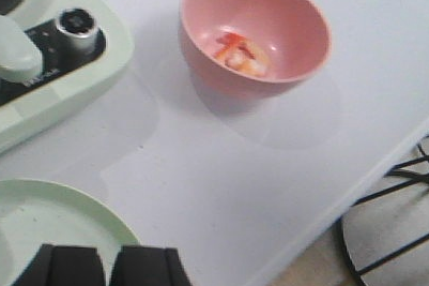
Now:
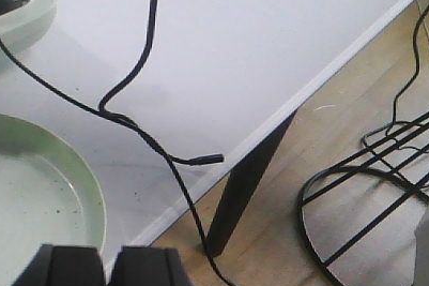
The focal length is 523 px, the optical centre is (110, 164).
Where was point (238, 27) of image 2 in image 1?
[322, 75]
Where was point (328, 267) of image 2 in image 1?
[362, 276]
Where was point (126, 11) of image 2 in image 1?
hidden
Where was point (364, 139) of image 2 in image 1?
[419, 142]
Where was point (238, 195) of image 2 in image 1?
hidden
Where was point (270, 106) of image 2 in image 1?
[349, 182]
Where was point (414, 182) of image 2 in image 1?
out of view
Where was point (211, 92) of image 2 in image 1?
[286, 159]
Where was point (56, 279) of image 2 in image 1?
on the gripper
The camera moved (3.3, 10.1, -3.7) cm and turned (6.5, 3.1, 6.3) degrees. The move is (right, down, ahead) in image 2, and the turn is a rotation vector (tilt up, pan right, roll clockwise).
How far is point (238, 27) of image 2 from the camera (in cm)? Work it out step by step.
In image 1: (322, 75)
Lens distortion: small
Without the rotation = (322, 75) rotated by (-6.5, -3.1, -6.3) degrees = (280, 116)
Disparity in y = 116 - 27 = 89 px
Pixels from centre = 116 - 164 = -48 px
Depth = (focal length · move down - pixels from centre · move ahead) / disparity = (523 · 10.1 - (-48) · (-3.7)) / 89 = (5282.3 - 177.6) / 89 = 5104.7 / 89 = 57.4 cm
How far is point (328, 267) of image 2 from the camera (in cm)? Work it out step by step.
In image 1: (362, 276)
Lens distortion: small
Without the rotation = (362, 276) rotated by (-6.5, -3.1, -6.3) degrees = (348, 309)
Disparity in y = 309 - 267 = 42 px
Pixels from centre = 309 - 164 = 145 px
Depth = (focal length · move down - pixels from centre · move ahead) / disparity = (523 · 10.1 - 145 · (-3.7)) / 42 = (5282.3 - (-536.5)) / 42 = 5818.8 / 42 = 138.5 cm
